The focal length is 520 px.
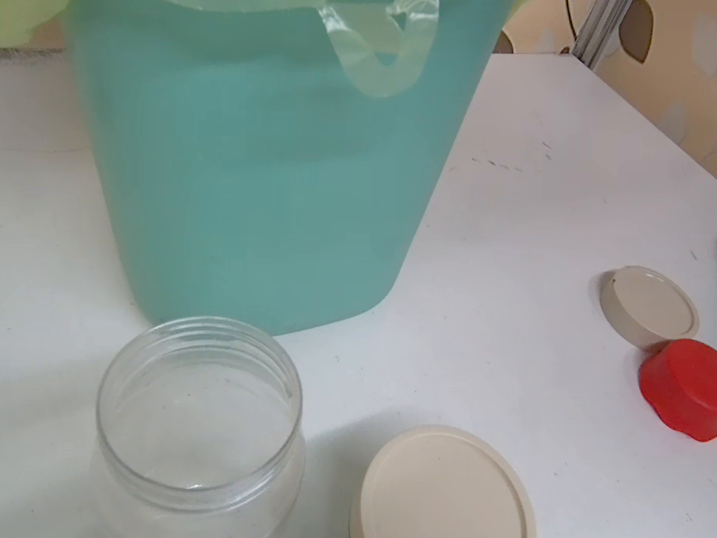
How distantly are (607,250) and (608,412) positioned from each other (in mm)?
185

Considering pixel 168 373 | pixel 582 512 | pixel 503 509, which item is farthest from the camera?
pixel 582 512

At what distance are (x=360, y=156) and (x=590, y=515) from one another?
24.4cm

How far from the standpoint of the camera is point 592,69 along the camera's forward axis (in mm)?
859

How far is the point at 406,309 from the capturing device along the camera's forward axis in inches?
15.03

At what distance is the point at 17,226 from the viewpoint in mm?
362

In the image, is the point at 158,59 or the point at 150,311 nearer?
the point at 158,59

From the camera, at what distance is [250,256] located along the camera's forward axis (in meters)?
0.277

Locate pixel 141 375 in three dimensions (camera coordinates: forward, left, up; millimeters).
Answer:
(173, 71, -34)

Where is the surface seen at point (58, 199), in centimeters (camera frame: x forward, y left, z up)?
(38.5, 21.0, 4.3)

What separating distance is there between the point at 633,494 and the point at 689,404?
7.9cm

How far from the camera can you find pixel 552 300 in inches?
16.65

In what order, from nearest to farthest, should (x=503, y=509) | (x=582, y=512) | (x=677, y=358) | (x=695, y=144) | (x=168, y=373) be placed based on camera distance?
(x=168, y=373) → (x=503, y=509) → (x=582, y=512) → (x=677, y=358) → (x=695, y=144)

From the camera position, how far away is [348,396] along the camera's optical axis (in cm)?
32.3

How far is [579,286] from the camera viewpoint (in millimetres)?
443

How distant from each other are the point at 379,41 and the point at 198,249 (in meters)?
0.145

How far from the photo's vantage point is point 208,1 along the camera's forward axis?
163 mm

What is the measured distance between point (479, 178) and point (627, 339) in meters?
0.206

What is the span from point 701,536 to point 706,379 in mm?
106

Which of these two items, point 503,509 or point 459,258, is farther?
point 459,258

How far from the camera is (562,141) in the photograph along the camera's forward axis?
0.618m

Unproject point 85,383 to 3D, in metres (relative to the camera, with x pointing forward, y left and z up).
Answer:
(0.295, 0.152, -0.061)

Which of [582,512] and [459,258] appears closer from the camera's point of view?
[582,512]
